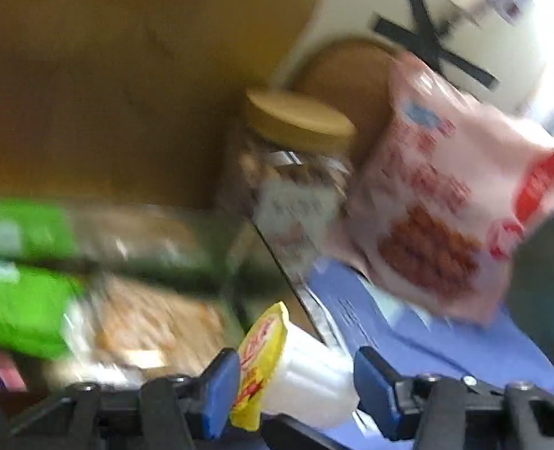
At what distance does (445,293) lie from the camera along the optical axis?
1.372 feet

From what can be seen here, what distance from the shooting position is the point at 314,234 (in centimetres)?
34.5

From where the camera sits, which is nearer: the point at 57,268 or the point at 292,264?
the point at 57,268

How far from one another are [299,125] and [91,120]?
0.539 ft

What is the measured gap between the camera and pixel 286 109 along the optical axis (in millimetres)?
318

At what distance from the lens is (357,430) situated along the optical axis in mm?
264

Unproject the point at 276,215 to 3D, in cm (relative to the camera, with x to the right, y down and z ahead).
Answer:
(-0.1, -0.7, 32.2)

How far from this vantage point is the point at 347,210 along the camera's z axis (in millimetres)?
451

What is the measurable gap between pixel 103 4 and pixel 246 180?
0.170 meters

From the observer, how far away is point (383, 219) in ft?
1.370

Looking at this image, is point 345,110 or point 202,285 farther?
point 345,110

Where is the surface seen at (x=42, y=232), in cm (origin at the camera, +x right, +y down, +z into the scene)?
(-15.4, 0.3, 24.6)

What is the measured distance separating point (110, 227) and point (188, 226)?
0.054 metres

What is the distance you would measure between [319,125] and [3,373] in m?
0.260

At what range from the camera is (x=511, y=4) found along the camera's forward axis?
321mm

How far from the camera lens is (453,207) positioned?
38.0 cm

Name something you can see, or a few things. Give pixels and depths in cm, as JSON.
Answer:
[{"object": "nut jar", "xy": [287, 188], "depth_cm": 31.6}, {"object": "small white jelly cup", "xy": [304, 375], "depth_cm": 13.3}, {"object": "pink snack bag", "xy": [452, 216], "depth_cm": 38.3}]

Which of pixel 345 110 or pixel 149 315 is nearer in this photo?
pixel 149 315
